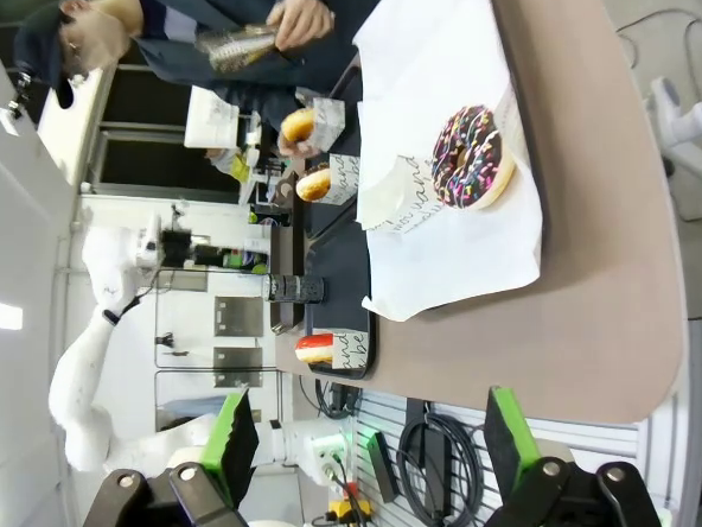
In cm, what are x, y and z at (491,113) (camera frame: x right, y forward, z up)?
(10.9, 31.2, 11.7)

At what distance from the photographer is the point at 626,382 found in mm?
223

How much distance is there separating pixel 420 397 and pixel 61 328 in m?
3.944

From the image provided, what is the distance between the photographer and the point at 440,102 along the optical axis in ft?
1.319

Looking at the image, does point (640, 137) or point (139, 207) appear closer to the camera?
point (640, 137)

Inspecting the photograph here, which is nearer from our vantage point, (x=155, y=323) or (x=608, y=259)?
(x=608, y=259)

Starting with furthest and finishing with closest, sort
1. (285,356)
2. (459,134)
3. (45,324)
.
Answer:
(45,324) > (285,356) > (459,134)

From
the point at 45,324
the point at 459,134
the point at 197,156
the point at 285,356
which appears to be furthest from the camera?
the point at 197,156

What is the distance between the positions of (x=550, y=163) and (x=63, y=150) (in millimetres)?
4204

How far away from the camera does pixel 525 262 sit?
28.1 centimetres

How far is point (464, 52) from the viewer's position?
1.191 feet

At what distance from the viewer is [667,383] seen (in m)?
0.194

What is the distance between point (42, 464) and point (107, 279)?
321.5cm

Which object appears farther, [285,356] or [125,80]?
[125,80]

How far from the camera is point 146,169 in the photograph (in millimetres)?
3914

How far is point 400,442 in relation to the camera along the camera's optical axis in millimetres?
743

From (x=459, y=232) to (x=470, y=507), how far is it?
0.449 meters

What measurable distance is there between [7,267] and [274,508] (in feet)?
9.593

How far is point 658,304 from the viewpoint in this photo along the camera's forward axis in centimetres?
20.6

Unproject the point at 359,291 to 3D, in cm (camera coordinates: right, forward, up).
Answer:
(1.3, 63.6, -4.1)

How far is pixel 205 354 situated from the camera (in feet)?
12.390

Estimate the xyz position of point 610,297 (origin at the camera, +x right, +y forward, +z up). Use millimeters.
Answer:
(165, 242, -20)

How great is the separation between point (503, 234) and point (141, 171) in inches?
169.02
